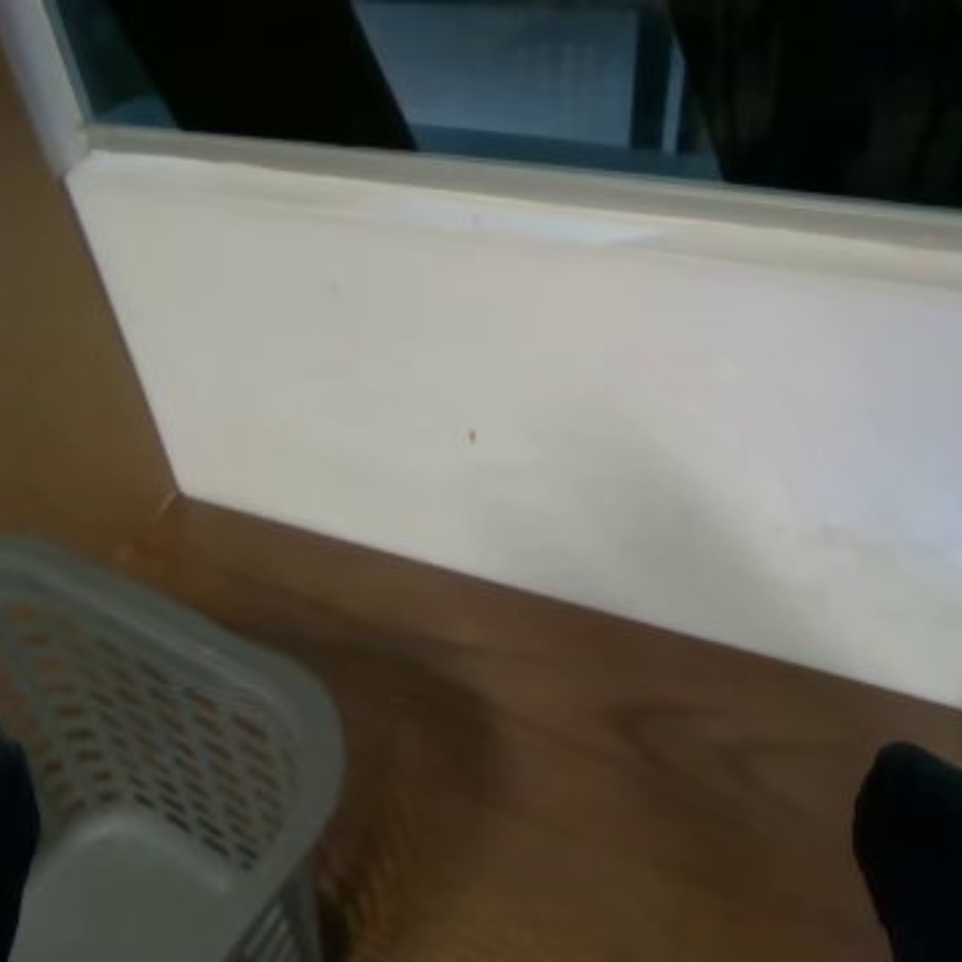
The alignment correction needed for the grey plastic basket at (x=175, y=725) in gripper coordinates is 6.1 inches to the left and 10.9 inches down.
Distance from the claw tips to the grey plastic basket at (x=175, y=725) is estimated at 17.7 inches.
